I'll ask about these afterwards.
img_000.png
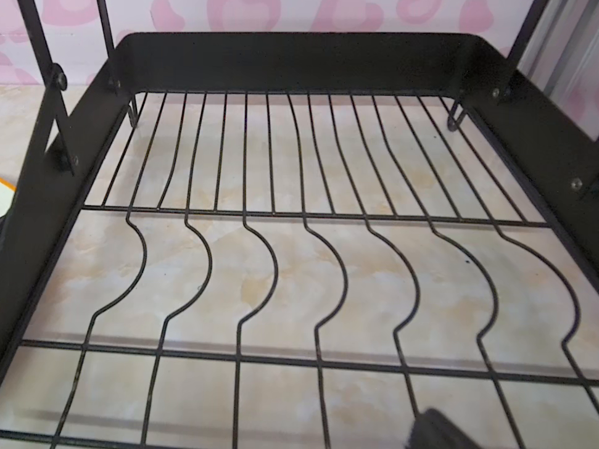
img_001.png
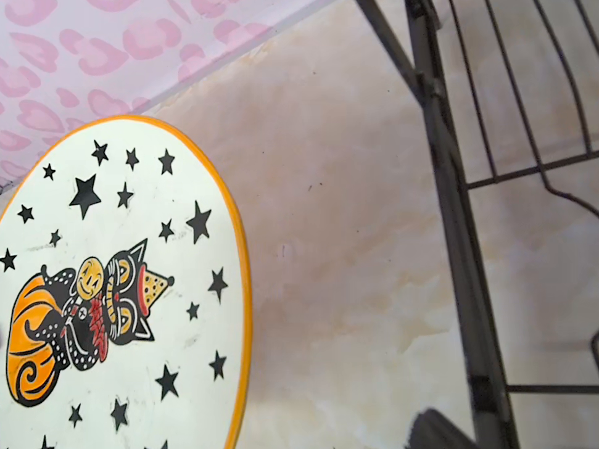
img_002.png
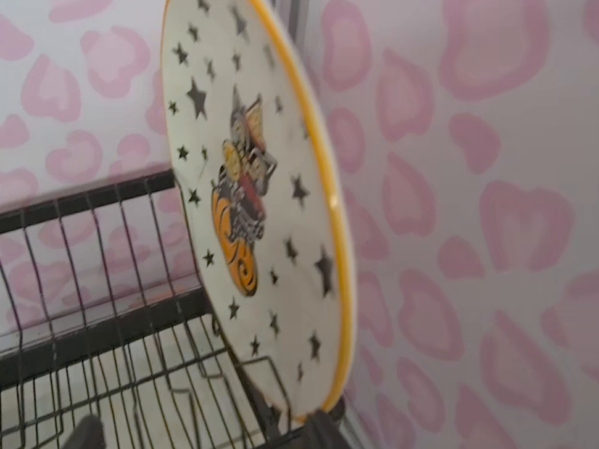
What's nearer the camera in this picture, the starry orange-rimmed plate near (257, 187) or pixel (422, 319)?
the starry orange-rimmed plate near (257, 187)
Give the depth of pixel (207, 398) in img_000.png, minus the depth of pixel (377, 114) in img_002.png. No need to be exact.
-17cm
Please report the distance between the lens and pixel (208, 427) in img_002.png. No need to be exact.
43cm
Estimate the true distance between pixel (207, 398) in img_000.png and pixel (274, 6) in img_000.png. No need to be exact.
35cm
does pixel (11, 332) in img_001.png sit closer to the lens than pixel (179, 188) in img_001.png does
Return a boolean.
false
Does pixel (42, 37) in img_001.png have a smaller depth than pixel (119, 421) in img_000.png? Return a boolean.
false
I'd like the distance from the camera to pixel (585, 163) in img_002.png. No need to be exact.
24cm
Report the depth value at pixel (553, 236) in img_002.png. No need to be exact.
27cm
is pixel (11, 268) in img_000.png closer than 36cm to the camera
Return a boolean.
true
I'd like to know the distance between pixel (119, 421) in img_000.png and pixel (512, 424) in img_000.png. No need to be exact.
17cm
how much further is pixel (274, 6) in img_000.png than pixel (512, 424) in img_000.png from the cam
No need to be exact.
20cm
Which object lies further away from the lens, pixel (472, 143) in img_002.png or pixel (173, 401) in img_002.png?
pixel (173, 401) in img_002.png
